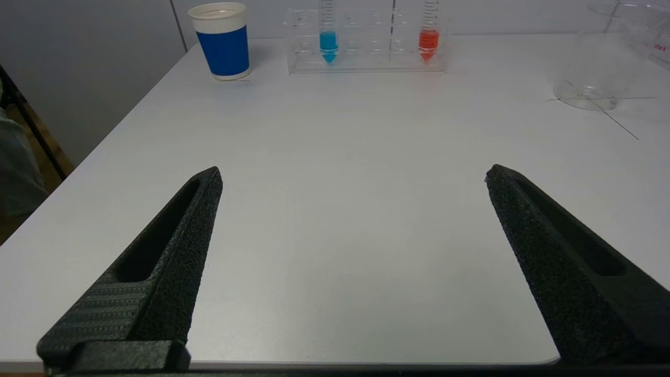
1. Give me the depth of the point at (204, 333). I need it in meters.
0.217
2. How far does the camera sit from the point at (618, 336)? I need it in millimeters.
65
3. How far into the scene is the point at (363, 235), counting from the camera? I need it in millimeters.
273
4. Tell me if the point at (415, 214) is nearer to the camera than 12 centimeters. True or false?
false
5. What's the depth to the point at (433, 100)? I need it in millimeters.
442
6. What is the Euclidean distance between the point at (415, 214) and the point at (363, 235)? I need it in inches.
2.0
